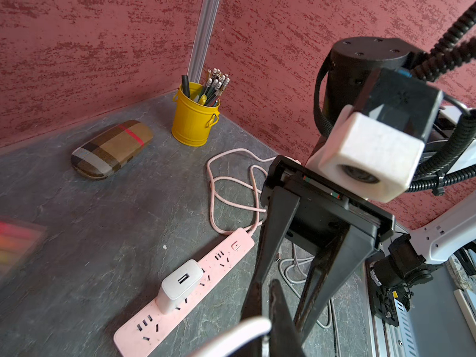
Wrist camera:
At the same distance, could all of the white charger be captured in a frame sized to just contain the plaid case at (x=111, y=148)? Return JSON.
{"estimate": "yes"}

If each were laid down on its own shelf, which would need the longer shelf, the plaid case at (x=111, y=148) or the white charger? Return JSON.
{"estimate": "the plaid case"}

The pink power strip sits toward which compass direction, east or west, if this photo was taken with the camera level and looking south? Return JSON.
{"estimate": "east"}

